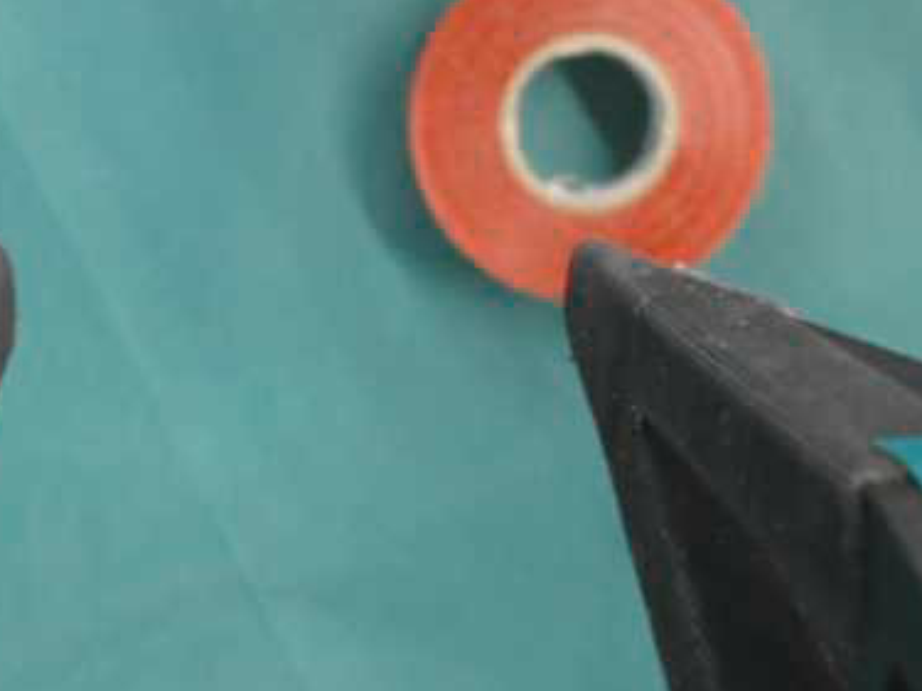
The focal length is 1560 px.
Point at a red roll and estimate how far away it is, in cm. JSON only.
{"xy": [630, 6], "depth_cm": 32.5}
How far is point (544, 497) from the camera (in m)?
0.354
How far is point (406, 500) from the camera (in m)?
0.356
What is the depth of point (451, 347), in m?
0.352
